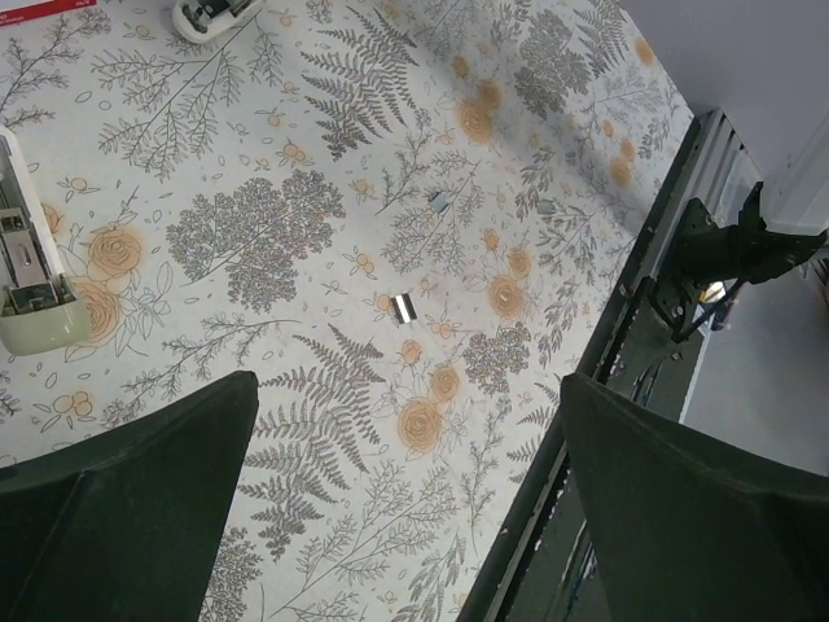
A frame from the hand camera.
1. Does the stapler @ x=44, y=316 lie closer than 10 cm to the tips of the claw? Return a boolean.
False
